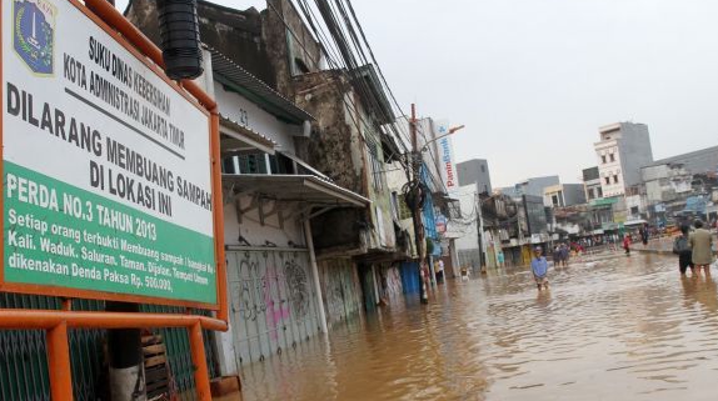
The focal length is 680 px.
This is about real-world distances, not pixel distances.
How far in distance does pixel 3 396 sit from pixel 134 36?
11.4ft

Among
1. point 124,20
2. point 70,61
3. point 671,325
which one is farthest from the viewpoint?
point 671,325

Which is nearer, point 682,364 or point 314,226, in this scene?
point 682,364

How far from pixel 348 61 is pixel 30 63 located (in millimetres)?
7488

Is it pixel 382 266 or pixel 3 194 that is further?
pixel 382 266

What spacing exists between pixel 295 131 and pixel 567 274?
20814 mm

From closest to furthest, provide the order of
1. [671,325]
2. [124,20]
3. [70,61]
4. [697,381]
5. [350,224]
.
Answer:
[70,61], [124,20], [697,381], [671,325], [350,224]

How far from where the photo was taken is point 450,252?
57.3 metres

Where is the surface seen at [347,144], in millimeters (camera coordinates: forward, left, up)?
(19368, 340, 1610)

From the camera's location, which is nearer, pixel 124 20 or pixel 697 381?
pixel 124 20

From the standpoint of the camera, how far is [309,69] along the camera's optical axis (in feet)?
73.6

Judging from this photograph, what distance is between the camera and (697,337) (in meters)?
8.51

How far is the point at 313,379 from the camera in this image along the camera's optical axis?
9.60 m

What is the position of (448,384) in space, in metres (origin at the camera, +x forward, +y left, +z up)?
(7.56, -0.99, -2.04)

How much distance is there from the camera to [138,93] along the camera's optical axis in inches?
155

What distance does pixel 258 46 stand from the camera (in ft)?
68.1

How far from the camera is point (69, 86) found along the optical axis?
3234 mm

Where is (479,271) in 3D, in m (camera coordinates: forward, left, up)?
(62.55, -11.10, -6.55)

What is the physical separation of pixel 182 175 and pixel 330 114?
1536 cm

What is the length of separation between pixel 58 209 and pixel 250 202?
1072cm

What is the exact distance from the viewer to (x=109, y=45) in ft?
12.2

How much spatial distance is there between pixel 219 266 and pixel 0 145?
226 centimetres

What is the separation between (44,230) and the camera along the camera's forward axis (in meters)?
2.87
